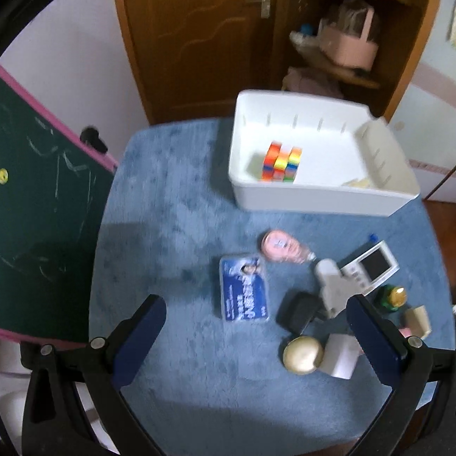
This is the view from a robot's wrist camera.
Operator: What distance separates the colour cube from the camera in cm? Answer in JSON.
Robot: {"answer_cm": 31.3}
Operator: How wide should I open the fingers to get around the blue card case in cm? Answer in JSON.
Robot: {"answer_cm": 5.7}
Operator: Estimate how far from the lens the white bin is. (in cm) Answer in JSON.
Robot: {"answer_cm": 29.9}
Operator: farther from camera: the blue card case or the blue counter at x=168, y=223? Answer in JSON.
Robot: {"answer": "blue counter"}
